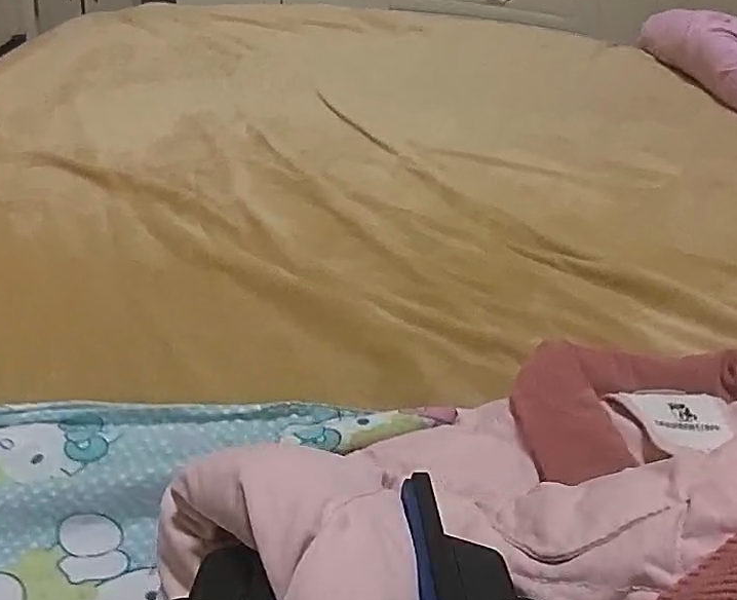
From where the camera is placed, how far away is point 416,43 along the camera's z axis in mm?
1113

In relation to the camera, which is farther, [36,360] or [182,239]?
[182,239]

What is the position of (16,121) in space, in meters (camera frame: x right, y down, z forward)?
(-0.448, -0.237, 0.702)

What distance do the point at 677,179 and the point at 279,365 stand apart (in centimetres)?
61.2

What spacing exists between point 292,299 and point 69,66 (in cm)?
73.0

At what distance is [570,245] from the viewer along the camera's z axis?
0.563 meters

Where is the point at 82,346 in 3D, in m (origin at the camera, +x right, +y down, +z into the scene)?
(-0.194, 0.030, 0.399)

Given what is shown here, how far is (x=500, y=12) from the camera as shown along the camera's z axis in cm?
222.2

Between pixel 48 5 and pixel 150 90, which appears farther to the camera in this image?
pixel 48 5

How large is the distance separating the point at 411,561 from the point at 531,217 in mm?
543

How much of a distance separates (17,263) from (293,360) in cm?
25.7

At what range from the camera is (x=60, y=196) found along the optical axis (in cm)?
55.6

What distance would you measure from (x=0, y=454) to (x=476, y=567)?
318mm

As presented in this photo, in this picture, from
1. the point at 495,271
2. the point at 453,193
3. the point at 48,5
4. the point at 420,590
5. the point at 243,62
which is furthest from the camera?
the point at 48,5

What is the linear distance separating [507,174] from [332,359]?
14.45 inches

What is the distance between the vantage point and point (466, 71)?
99.8 centimetres

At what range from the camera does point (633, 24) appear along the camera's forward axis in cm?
223.8

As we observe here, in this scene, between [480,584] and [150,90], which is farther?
[150,90]

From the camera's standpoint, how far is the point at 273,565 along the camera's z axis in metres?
0.088

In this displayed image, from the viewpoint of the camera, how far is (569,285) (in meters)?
0.507

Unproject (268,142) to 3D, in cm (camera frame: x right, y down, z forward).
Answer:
(-11.0, -17.7, 68.6)

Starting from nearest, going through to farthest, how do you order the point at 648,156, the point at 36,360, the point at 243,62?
the point at 36,360
the point at 648,156
the point at 243,62

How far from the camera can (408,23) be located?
1.250 metres
